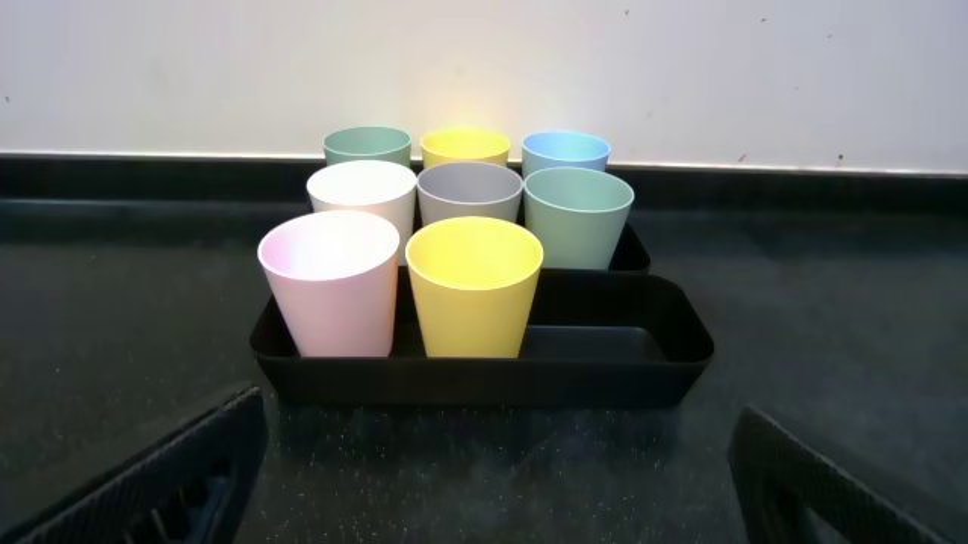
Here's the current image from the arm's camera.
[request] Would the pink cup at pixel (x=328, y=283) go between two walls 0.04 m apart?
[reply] no
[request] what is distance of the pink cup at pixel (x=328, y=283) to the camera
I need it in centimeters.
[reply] Looks like 24.1 cm.
